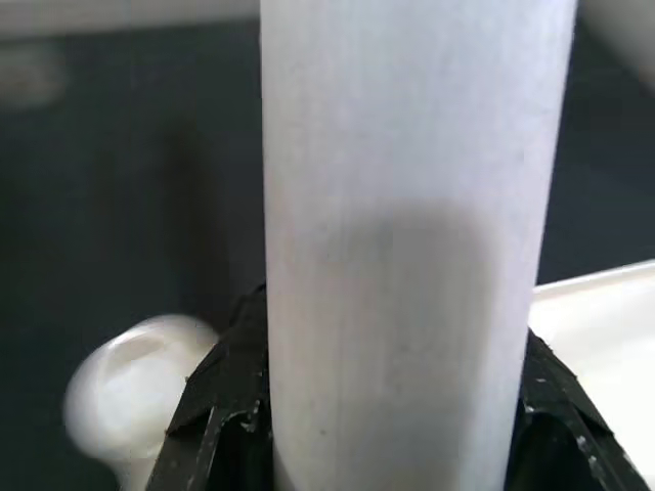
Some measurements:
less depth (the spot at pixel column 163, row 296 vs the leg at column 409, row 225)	leg at column 409, row 225
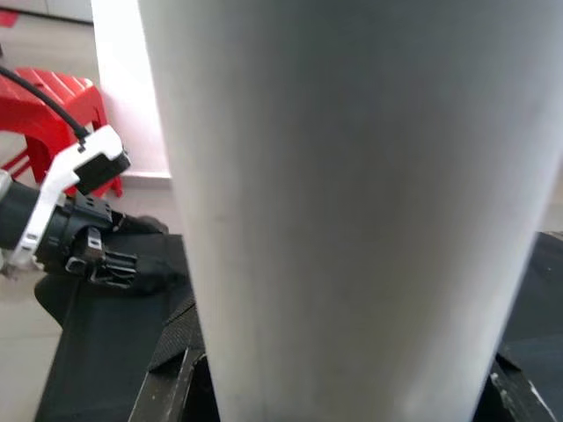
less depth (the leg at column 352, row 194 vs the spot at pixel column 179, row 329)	leg at column 352, row 194
